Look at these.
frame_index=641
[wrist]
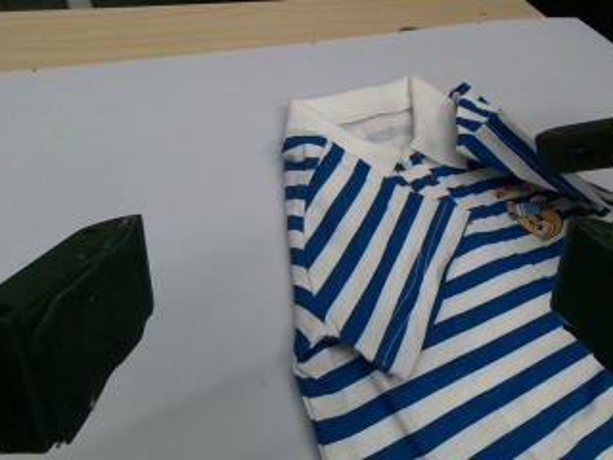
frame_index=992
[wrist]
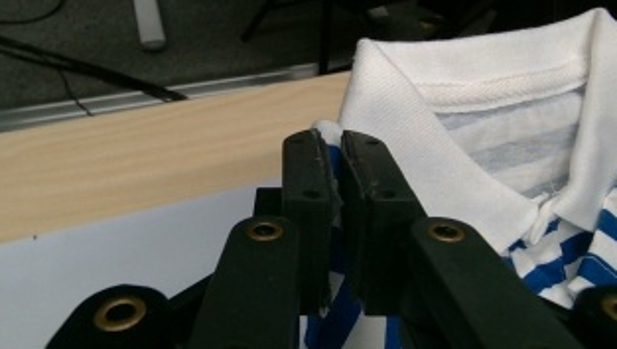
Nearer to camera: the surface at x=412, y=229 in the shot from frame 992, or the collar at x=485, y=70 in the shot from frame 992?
surface at x=412, y=229 in the shot from frame 992
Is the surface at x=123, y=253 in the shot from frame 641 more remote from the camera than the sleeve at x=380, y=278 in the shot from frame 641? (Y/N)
N.
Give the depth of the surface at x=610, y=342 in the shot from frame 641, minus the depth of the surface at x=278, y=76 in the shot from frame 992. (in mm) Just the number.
-1161
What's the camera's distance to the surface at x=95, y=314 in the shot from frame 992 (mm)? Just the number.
60
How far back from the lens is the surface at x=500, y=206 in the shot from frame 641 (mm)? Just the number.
272
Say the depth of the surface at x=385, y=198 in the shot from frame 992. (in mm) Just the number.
81
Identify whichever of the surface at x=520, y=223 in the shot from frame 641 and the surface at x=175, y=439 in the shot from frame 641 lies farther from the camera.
surface at x=520, y=223 in the shot from frame 641
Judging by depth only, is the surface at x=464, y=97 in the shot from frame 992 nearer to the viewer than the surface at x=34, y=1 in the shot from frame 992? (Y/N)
Y.
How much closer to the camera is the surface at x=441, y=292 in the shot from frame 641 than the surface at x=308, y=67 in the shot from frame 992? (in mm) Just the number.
1049
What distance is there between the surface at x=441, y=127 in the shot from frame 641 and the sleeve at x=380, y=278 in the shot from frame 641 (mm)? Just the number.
143
